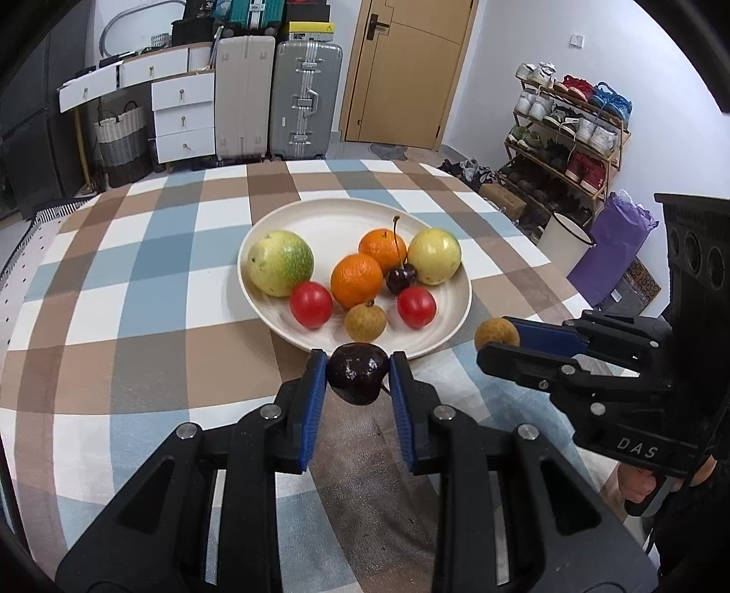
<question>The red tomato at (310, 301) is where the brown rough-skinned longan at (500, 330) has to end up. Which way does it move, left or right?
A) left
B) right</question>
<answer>A</answer>
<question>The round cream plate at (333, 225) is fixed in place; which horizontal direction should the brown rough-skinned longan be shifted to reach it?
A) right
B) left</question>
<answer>B</answer>
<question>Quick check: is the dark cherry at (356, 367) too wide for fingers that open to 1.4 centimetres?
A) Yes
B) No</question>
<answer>A</answer>
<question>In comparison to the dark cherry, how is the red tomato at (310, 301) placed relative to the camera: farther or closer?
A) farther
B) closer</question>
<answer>A</answer>
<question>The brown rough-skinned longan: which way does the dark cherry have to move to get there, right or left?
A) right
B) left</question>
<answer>A</answer>
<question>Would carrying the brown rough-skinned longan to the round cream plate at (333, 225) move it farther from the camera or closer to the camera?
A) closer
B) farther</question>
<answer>B</answer>
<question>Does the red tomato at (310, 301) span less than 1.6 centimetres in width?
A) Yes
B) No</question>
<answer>B</answer>
